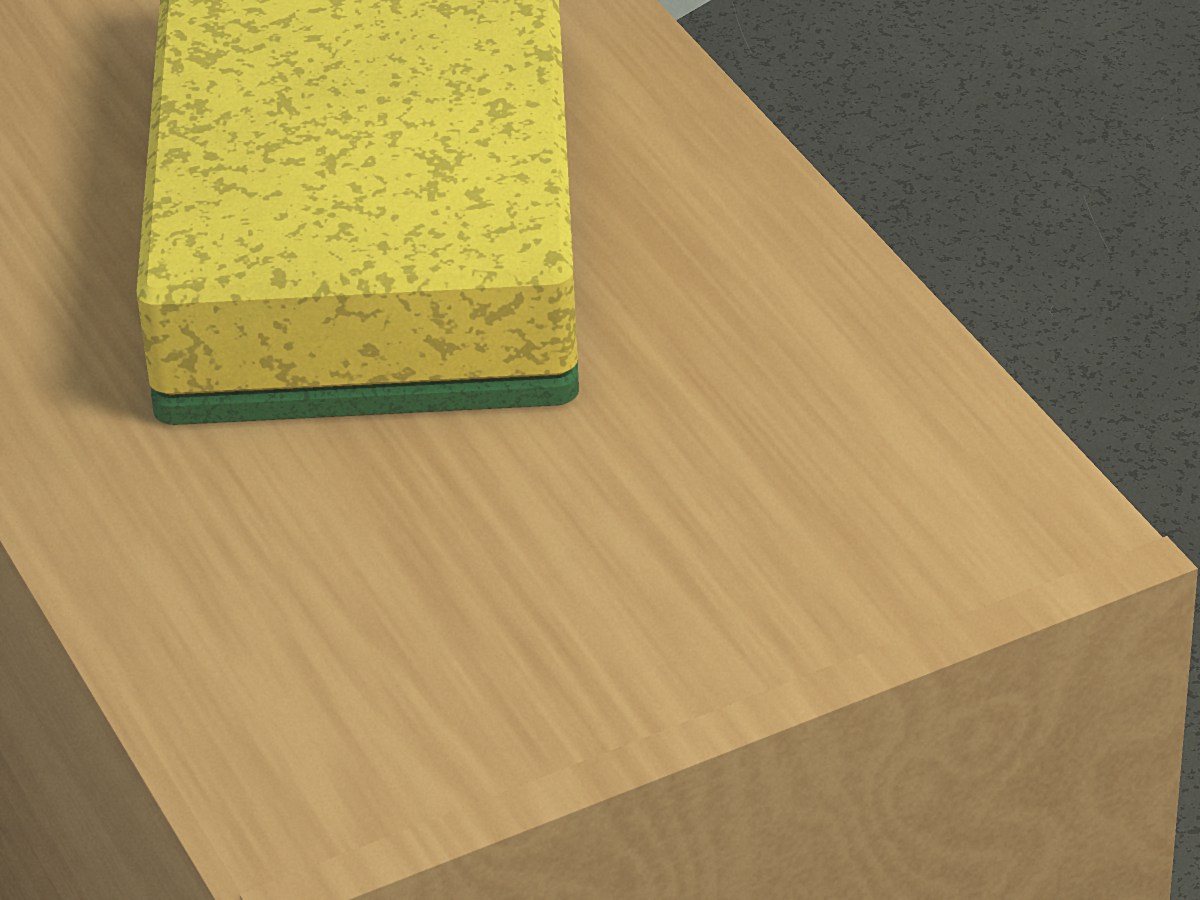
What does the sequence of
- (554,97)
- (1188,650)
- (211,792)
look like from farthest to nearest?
(554,97)
(1188,650)
(211,792)

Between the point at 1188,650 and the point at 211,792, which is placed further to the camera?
the point at 1188,650

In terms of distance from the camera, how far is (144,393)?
69.5cm

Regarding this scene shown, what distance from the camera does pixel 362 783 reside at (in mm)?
621

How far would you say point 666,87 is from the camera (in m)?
0.76

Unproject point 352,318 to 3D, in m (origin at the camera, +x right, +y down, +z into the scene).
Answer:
(-0.042, -0.022, 0.673)

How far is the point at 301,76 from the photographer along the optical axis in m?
0.71

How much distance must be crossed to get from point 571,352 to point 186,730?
99 millimetres

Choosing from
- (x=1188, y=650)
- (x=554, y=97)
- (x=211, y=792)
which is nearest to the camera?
(x=211, y=792)

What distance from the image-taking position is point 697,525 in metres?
0.66

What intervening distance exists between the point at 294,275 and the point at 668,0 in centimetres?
215.3

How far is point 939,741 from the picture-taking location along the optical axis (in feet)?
2.12

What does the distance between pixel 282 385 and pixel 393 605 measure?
0.170ft

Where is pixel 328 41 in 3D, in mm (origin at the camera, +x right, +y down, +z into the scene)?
(-49, -74, 723)

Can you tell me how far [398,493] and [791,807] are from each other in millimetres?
88

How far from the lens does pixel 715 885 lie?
64.1 cm

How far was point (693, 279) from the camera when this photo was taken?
71.4cm

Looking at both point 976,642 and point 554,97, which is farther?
point 554,97

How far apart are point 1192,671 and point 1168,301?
0.582 feet

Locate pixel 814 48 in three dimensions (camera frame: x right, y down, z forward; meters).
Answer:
(0.078, -0.145, 1.448)

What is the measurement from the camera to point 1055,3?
4.805 ft

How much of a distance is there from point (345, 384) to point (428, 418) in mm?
16
